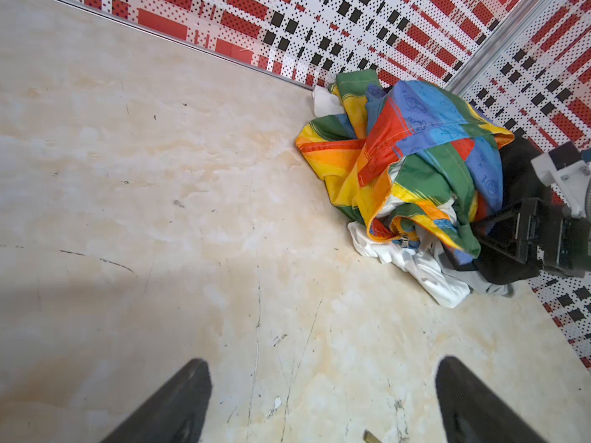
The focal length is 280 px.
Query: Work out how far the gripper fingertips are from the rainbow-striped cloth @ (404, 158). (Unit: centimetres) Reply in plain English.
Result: Right now, the rainbow-striped cloth @ (404, 158) is 27.6 cm from the gripper tips.
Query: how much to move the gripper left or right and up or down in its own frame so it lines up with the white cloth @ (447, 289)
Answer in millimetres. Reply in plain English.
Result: In the gripper's frame, pointing the fingers straight at the white cloth @ (447, 289) calls for a shift of 176 mm right and 169 mm down.
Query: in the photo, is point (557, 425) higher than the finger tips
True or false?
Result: False.
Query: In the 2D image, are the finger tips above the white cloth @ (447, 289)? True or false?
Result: False.
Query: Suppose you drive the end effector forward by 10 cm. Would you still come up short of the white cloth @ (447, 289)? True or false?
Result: true
